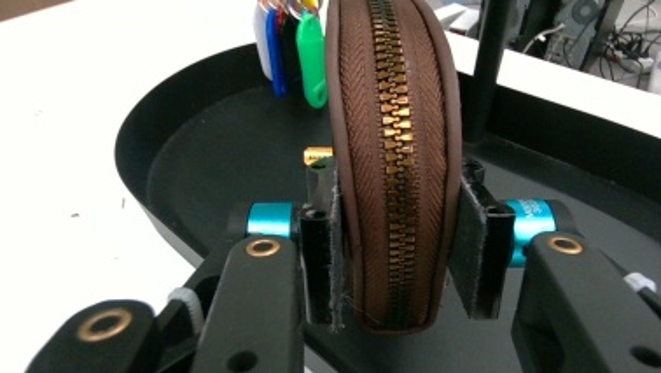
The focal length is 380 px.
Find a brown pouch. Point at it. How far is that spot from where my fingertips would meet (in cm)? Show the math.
Where the fingertips would meet: at (391, 231), depth ≈ 11.2 cm
Brown pouch: at (390, 74), depth ≈ 7.7 cm
Forward = object depth − fingertip depth = 7.7 − 11.2 = -3.5 cm
Right of the fingertips ≈ -0.3 cm
Down from the fingertips ≈ -3.4 cm
Straight-line distance = √(forward² + right² + down²) = √((-3.5)² + (-0.3)² + (-3.4)²) = 4.9 cm
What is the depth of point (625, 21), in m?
1.607
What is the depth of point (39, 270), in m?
0.161
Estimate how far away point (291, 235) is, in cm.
8.0
